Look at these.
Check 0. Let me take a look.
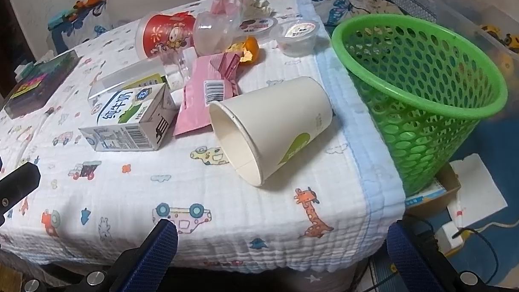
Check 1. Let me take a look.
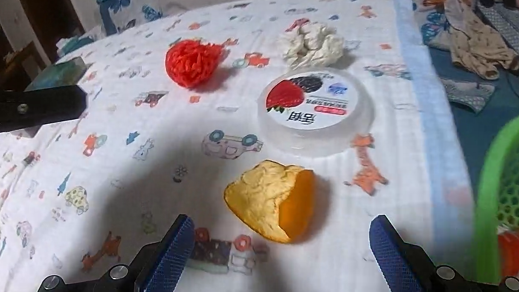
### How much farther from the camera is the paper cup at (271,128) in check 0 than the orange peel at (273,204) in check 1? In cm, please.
4.3 cm

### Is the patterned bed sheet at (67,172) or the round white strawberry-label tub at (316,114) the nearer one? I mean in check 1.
the round white strawberry-label tub

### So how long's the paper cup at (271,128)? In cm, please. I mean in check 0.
approx. 10.3 cm

